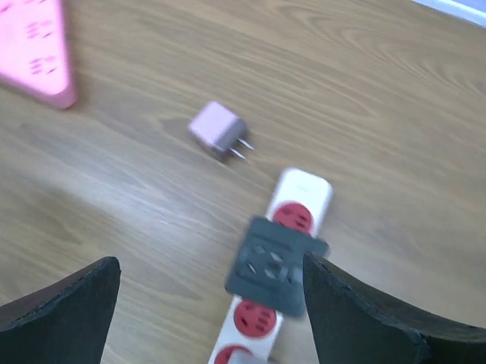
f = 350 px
1. Which is closer to the gripper's fingertips, the pink triangular power strip at (11, 39) or the plug at (217, 128)?
(A) the plug (B) the pink triangular power strip
A
2. On screen, must the white power strip at (306, 189) move down or up to reach the pink triangular power strip at (11, 39)?
(A) up (B) down
A
3. I need the pink triangular power strip at (11, 39) at the white power strip at (306, 189). Do I move it left or right in the picture?
(A) left (B) right
B
